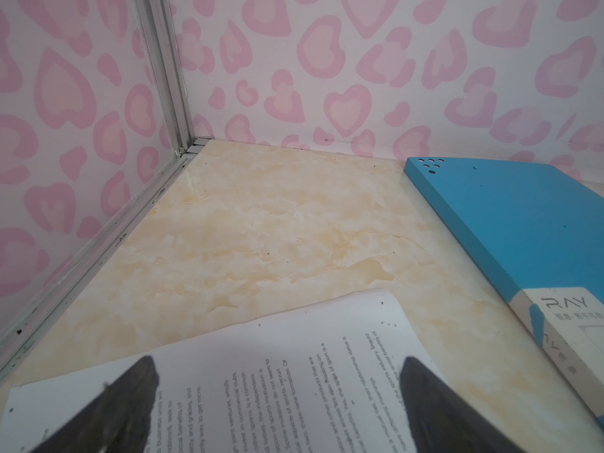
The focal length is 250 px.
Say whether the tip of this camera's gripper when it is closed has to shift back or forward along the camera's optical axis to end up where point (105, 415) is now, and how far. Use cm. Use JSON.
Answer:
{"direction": "back", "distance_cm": 3.1}

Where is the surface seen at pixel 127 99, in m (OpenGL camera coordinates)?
(-0.252, 0.171, -0.340)

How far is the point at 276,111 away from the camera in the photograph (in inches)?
16.96

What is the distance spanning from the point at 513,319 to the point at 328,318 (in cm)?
16.0

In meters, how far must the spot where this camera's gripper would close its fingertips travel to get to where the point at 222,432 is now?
0.10

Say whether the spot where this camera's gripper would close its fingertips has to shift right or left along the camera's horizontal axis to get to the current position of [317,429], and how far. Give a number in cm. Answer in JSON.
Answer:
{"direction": "right", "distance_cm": 2.0}

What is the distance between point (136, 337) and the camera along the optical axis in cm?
19.0

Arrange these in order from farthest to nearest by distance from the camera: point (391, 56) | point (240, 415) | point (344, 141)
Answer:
1. point (344, 141)
2. point (391, 56)
3. point (240, 415)

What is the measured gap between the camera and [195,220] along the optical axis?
289mm

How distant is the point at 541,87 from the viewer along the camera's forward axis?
379 mm

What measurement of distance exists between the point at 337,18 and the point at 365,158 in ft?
0.60

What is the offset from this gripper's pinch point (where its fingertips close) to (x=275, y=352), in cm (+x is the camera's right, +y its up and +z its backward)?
(-1.0, -3.9, -10.0)

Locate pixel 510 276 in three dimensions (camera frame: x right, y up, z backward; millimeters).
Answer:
(181, -41, -244)

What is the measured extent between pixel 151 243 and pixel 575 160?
24.04 inches

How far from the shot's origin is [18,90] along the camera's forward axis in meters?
0.21

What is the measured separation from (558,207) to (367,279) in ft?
0.88

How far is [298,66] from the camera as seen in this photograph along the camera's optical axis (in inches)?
15.25

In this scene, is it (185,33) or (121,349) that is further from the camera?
(185,33)

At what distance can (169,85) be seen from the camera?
1.298ft

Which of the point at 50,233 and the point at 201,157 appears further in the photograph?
the point at 201,157

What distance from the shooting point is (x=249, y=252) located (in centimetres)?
26.2

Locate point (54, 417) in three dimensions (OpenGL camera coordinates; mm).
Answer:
(-163, -117, -149)

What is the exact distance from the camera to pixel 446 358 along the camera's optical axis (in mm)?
207

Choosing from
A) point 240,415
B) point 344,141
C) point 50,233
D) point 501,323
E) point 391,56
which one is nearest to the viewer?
point 240,415

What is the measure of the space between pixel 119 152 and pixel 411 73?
431mm

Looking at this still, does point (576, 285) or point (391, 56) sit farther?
point (391, 56)

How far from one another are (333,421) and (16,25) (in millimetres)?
406
